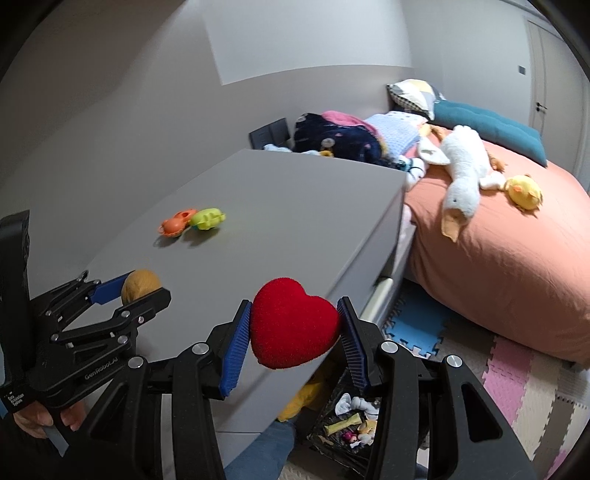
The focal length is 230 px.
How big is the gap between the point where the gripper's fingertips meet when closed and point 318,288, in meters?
0.116

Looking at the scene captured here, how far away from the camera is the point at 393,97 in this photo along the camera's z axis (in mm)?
1370

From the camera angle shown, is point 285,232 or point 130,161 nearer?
point 285,232

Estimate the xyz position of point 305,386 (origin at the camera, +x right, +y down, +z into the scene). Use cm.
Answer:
(3.8, 50.3, 72.5)

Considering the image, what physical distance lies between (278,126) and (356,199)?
530mm

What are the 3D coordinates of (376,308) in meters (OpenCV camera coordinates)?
(0.207, 0.153, 0.541)

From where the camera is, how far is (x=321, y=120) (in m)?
0.668

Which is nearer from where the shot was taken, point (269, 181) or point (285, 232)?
point (285, 232)

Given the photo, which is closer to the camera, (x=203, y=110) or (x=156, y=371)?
(x=156, y=371)

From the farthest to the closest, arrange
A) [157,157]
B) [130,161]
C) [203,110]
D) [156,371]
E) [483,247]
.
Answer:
[483,247] → [203,110] → [157,157] → [130,161] → [156,371]

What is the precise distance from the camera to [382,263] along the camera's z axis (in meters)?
0.441

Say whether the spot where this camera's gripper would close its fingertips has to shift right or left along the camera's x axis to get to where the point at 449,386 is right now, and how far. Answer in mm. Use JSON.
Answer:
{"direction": "right", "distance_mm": 49}

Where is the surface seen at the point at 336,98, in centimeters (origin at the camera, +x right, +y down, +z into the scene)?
(20.0, -72.4, 90.7)

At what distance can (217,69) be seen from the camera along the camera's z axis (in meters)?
0.458

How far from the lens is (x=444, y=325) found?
2.705 feet

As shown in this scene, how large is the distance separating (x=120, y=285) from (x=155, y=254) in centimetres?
20.3

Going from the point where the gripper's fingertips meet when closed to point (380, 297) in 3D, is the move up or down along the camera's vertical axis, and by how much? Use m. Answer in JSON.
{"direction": "down", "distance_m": 0.092}

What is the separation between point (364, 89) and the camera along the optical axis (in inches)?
42.31

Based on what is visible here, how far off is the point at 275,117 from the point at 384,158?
0.437m

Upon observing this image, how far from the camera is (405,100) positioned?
131.3cm

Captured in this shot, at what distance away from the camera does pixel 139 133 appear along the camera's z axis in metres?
0.388

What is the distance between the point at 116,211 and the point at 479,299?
4.015ft

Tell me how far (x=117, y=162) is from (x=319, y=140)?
1.894 feet

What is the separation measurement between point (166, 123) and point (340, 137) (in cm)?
49.2

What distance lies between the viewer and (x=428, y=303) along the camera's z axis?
3.023 feet

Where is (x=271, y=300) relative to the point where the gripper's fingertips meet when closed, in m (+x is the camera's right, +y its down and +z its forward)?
(-0.013, -0.011, -0.020)

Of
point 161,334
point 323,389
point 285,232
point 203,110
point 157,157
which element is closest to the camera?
point 161,334
